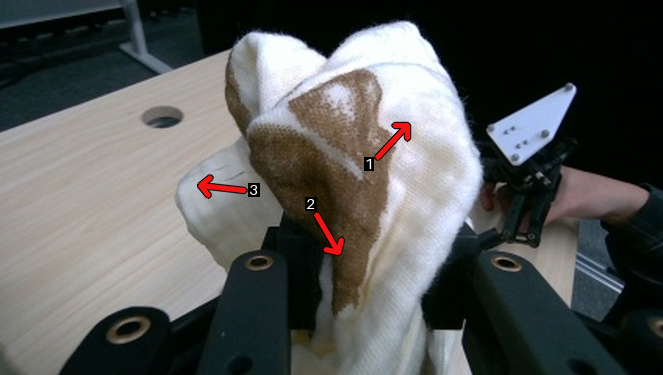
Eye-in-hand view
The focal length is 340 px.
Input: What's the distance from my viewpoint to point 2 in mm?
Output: 78
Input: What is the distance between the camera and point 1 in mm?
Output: 78
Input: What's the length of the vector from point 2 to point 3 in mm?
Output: 67
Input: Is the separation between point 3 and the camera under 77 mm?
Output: nope
